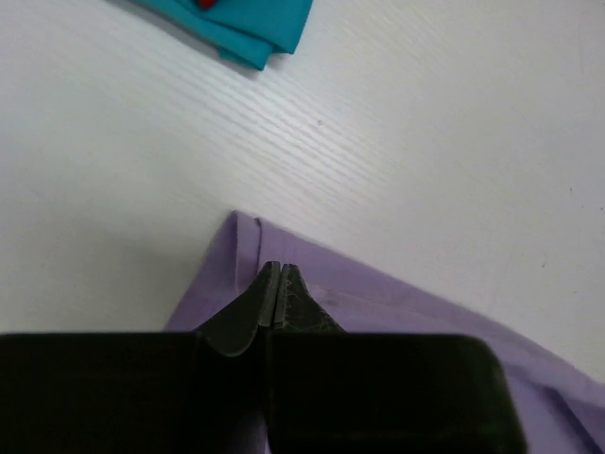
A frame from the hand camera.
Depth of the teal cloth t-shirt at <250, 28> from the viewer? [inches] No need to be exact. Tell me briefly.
Roughly 7 inches from the viewpoint.
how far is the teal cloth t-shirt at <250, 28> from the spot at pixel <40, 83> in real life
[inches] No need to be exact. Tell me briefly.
About 4 inches.
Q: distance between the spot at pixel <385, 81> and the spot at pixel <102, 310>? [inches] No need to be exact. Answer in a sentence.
I'd say 8 inches.
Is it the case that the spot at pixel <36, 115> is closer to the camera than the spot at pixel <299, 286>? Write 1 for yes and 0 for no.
0
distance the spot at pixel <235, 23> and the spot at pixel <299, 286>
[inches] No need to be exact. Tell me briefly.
Approximately 5 inches.
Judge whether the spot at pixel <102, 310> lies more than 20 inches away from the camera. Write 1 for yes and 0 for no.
0
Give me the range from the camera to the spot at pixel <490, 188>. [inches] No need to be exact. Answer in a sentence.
I'd estimate 10 inches.
